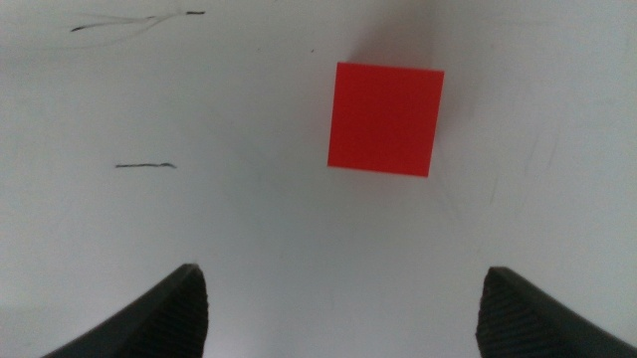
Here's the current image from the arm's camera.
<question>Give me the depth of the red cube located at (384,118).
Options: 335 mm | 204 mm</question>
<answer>204 mm</answer>
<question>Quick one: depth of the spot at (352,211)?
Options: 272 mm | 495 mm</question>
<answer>272 mm</answer>
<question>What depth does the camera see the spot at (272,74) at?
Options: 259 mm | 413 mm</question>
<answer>259 mm</answer>
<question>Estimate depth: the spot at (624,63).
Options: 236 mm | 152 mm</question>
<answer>236 mm</answer>
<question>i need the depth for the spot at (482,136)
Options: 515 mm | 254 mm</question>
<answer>254 mm</answer>
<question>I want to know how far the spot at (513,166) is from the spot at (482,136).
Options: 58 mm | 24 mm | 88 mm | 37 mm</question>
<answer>24 mm</answer>
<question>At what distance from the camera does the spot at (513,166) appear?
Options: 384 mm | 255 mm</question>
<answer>255 mm</answer>
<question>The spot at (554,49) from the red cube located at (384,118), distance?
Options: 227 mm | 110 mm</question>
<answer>110 mm</answer>
